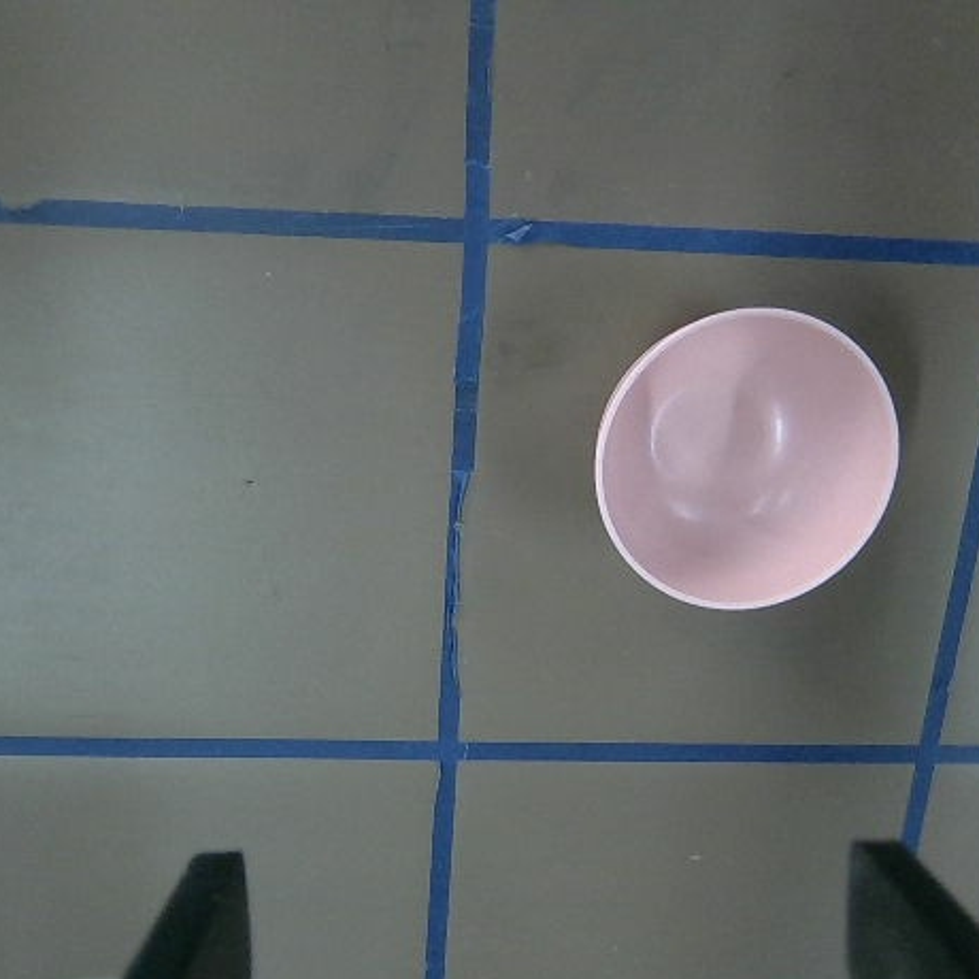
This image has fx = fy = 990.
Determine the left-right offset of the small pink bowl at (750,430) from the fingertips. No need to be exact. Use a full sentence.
Measured sideways from the fingers, the position of the small pink bowl at (750,430) is 11 centimeters right.
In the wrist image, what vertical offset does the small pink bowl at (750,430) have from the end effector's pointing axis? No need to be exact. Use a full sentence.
According to the wrist camera, the small pink bowl at (750,430) sits relative to the claw's center line at 7 centimeters up.
